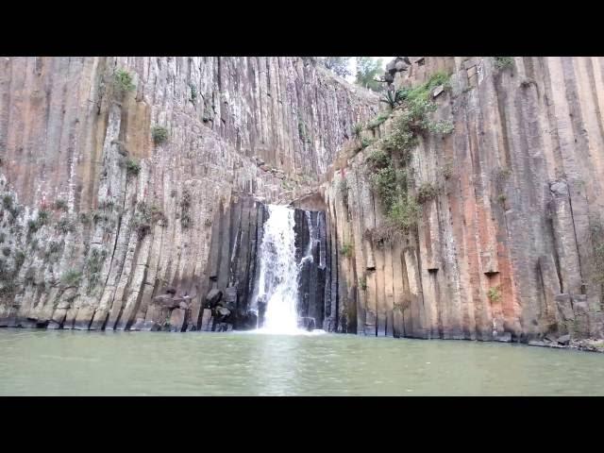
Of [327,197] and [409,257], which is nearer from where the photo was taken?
[409,257]

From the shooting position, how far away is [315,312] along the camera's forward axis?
25.0 m

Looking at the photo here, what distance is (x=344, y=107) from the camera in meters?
61.3

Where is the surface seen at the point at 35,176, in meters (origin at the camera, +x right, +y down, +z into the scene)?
(-14.87, -2.76, 25.22)

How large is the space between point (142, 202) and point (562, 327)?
20.9m

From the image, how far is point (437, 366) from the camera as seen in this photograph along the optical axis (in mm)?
11242

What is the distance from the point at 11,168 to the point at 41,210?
3.43 metres

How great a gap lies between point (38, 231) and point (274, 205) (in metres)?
13.3

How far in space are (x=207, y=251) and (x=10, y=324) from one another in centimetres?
1007

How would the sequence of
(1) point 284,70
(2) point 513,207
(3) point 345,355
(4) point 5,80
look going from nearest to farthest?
(3) point 345,355 → (2) point 513,207 → (4) point 5,80 → (1) point 284,70

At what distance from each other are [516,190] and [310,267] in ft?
38.5

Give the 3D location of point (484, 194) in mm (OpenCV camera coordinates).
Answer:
(8128, -1407, 20125)

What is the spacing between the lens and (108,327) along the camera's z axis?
21719mm

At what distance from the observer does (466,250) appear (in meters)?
20.1

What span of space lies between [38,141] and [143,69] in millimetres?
8299

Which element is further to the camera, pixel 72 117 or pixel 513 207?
pixel 72 117

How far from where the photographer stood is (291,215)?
90.7ft

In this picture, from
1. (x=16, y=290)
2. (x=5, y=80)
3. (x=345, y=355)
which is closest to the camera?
(x=345, y=355)

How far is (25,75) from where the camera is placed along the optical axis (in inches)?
1064

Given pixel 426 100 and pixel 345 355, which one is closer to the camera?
pixel 345 355

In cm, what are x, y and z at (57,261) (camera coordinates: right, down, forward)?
(-1271, 184, 2347)

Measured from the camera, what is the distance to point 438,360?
12.5m

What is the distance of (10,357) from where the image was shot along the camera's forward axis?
11547 millimetres
